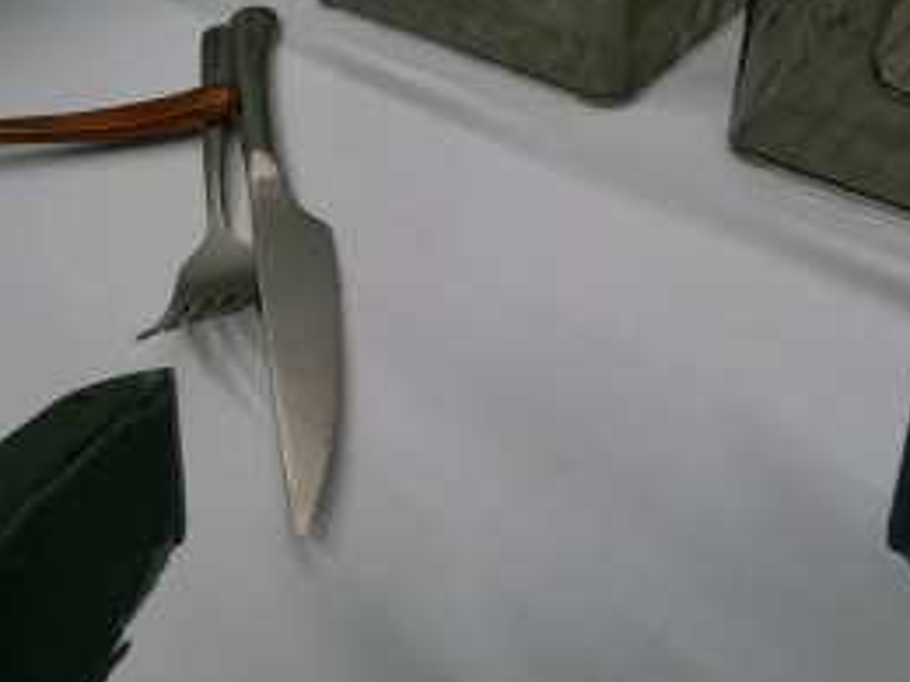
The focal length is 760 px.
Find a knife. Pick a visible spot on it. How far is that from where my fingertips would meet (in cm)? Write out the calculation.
Where the fingertips would meet: pixel (517, 383), depth ≈ 11.2 cm
Knife: pixel (292, 236), depth ≈ 20.7 cm
Ahead = object depth - fingertip depth = 20.7 - 11.2 = 9.5 cm
Right of the fingertips ≈ -5.4 cm
Down from the fingertips ≈ -3.5 cm
Straight-line distance = √(ahead² + right² + down²) = √(9.5² + (-5.4)² + (-3.5)²) = 11.5 cm
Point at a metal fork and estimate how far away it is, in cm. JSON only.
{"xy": [218, 271], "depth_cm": 20.2}
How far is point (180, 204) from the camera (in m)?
0.228
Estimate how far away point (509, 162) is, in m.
0.222
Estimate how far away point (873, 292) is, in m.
0.174
